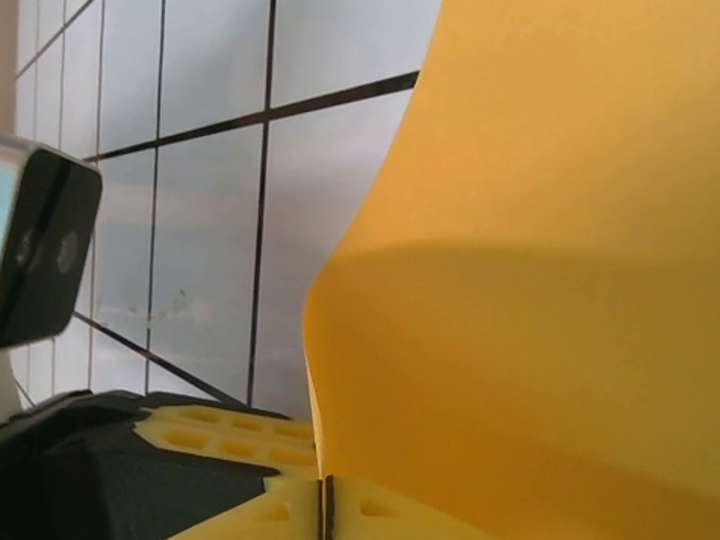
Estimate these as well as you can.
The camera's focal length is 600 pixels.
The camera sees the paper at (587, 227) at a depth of 10.2 cm.
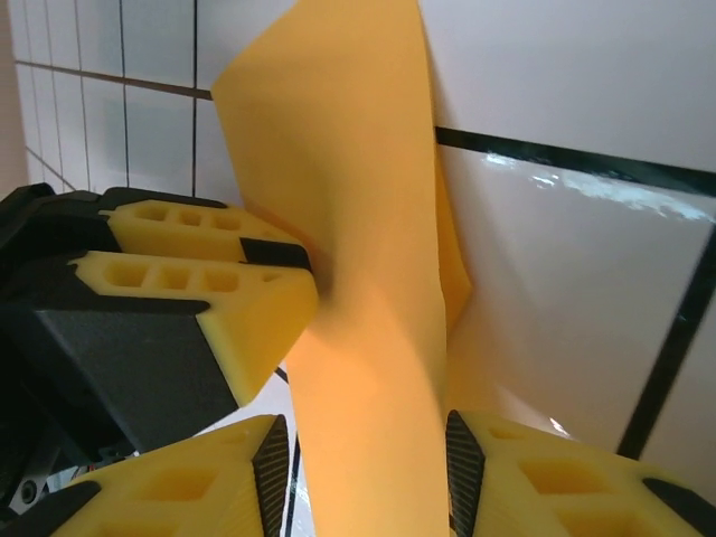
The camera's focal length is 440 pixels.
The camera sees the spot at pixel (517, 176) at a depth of 9.4 cm.
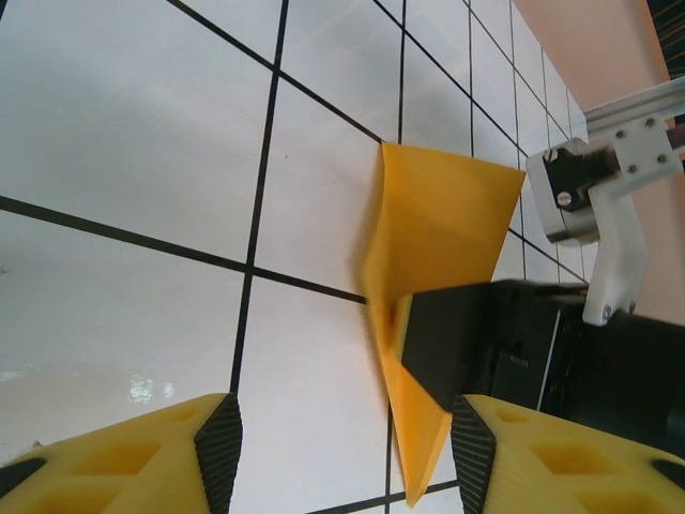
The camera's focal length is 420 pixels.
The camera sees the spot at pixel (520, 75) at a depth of 47.7 cm.
